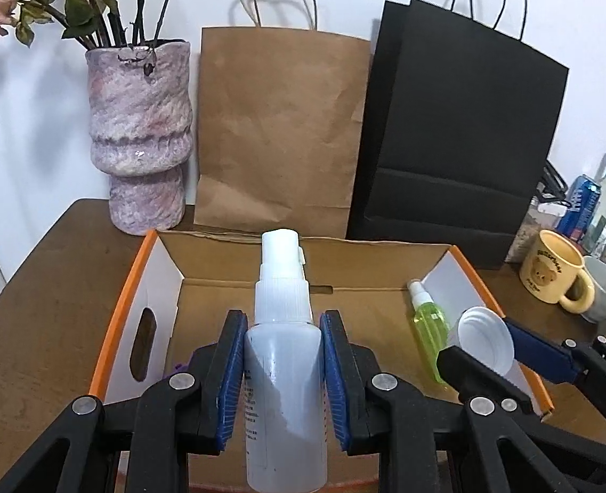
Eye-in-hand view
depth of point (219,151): 39.2 cm
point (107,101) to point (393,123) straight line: 30.5 cm
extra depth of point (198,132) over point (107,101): 12.6 cm
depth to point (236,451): 20.6 cm
